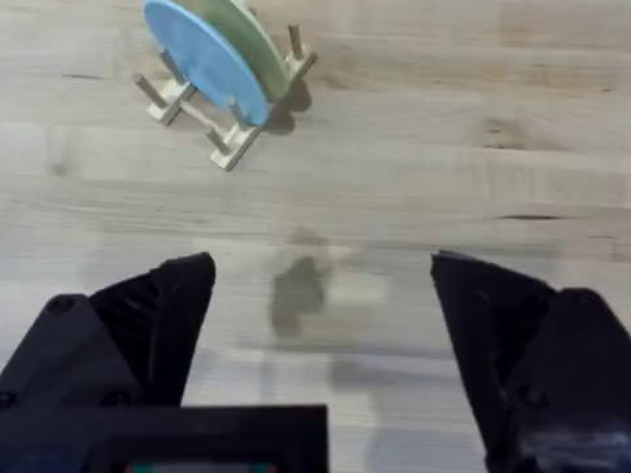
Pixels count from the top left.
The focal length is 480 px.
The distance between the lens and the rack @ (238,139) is 40.1 cm.
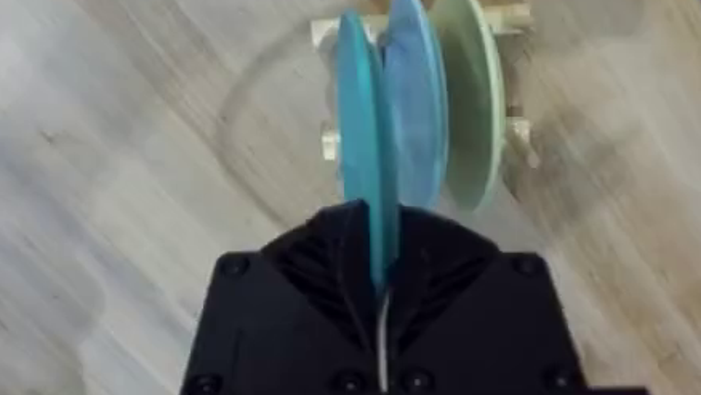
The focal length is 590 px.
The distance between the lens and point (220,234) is 39.5 cm.
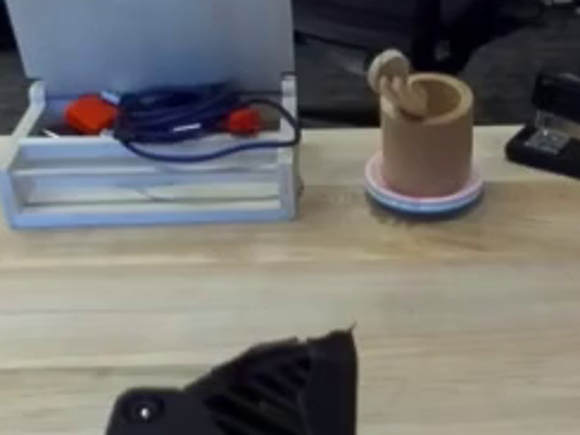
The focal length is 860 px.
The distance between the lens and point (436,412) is 40.5 cm.
